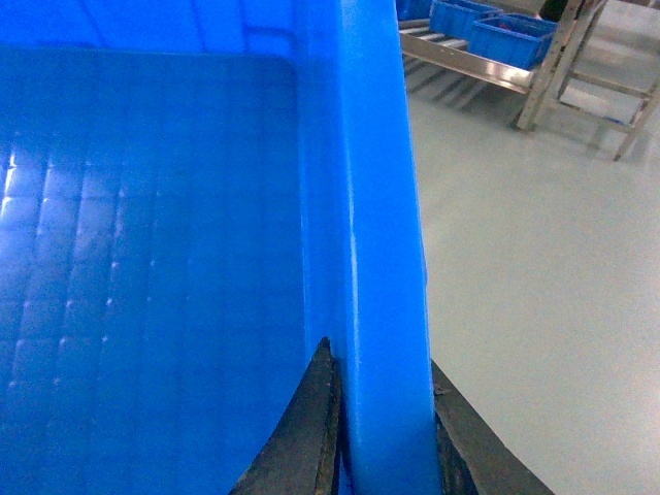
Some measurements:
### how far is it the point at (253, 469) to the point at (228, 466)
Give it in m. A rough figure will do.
~0.16 m

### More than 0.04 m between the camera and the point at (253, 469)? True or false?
true

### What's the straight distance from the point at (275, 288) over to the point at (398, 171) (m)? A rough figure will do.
roughly 0.16 m

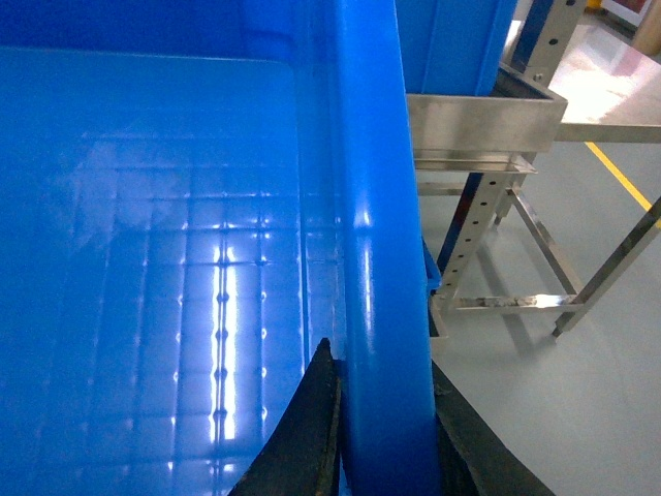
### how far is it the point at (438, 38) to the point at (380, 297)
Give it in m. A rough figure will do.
~0.47 m

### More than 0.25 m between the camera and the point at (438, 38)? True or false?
true

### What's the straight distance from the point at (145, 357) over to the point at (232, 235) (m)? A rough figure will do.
roughly 0.08 m

